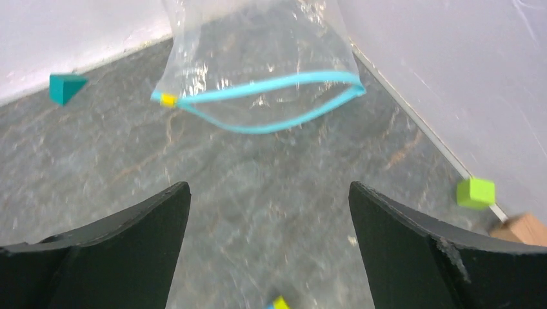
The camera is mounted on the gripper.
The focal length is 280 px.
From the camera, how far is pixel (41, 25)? The camera sees pixel (41, 25) at a depth of 34.7 cm.
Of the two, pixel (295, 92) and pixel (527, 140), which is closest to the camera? Comparing pixel (295, 92) with pixel (527, 140), the nearer to the camera is pixel (527, 140).
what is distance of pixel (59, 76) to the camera The depth of pixel (59, 76) is 36.5 cm.
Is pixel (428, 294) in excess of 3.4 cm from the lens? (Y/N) Y
